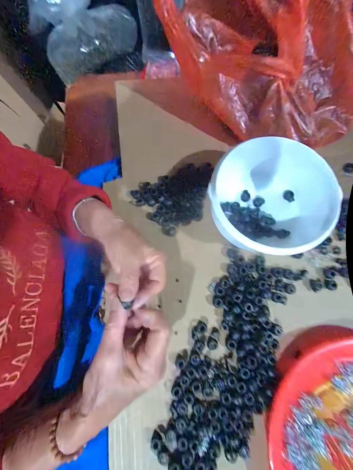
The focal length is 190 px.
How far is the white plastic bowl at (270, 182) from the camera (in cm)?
27.8
